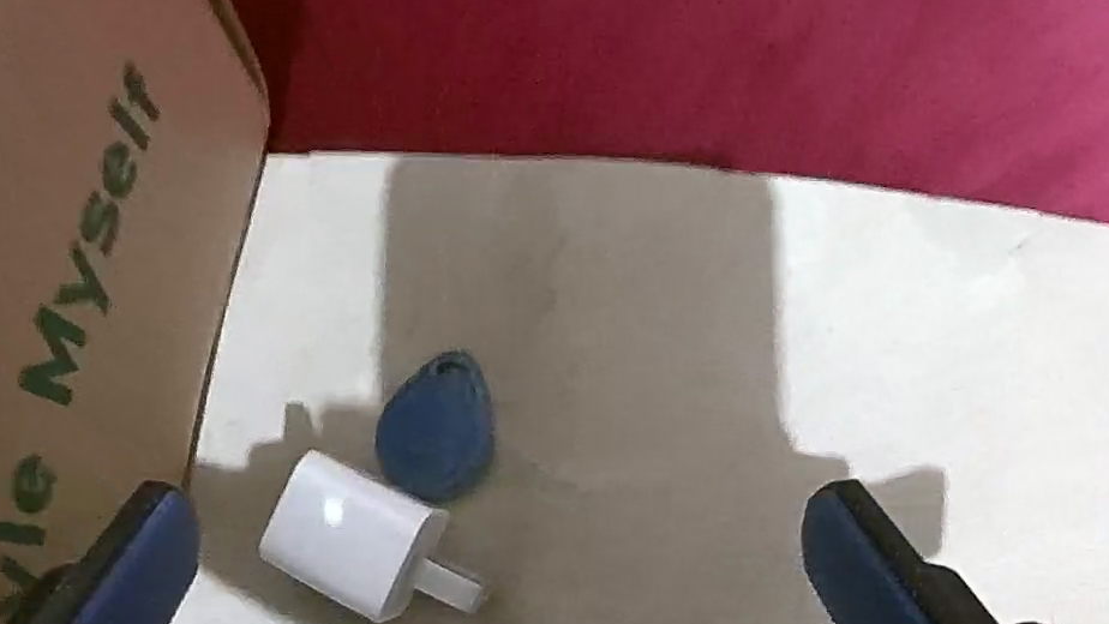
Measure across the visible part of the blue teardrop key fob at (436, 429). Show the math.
True size ~ 2.7 cm
Edges: (376, 429), (495, 429)
Apparent size = 495 - 376 = 119 px
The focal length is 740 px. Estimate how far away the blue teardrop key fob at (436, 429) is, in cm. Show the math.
Depth = focal length * true size / apparent size = 740 * 2.7 / 119 = 16.8 cm
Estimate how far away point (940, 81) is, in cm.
19.5
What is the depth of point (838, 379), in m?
0.154
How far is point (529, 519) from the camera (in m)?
0.157
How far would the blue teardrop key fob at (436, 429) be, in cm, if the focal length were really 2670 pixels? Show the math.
Depth = focal length * true size / apparent size = 2670 * 2.7 / 119 = 60.6 cm
